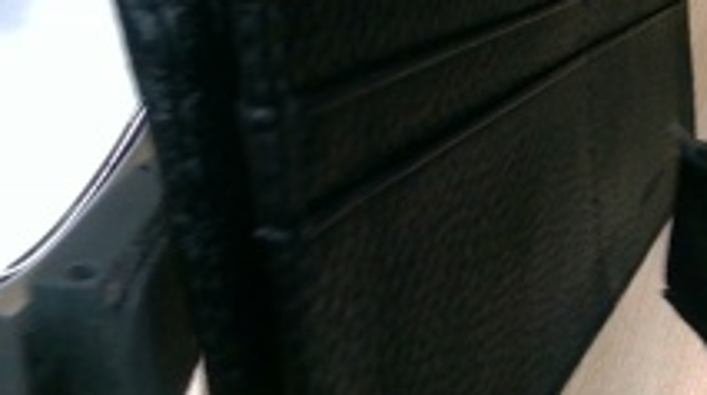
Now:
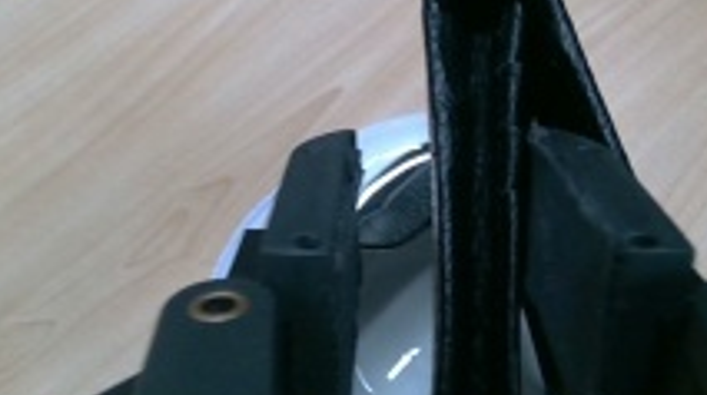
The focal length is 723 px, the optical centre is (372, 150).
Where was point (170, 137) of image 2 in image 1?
out of view
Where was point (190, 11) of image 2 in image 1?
out of view
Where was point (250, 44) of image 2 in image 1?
out of view
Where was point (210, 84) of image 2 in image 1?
out of view
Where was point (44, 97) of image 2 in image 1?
out of view
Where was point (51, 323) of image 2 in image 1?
out of view
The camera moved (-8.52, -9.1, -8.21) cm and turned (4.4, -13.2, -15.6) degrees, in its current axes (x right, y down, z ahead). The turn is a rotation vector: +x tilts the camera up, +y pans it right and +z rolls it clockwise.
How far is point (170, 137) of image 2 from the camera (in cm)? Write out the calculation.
Match in image 1: out of view, so can't triangulate
Estimated depth ≈ 35.1 cm
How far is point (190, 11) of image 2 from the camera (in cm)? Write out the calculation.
Match in image 1: out of view, so can't triangulate
Estimated depth ≈ 38.6 cm
